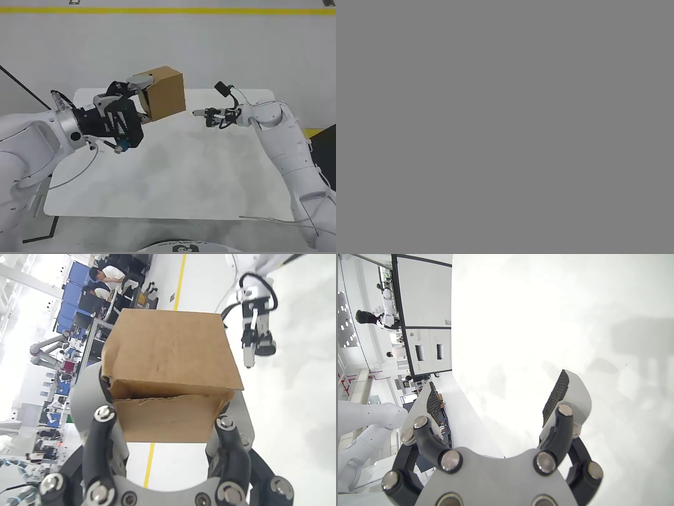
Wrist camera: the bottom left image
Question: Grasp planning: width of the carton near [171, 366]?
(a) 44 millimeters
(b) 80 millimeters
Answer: b

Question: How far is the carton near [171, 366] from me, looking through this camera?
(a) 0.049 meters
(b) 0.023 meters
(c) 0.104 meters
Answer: c

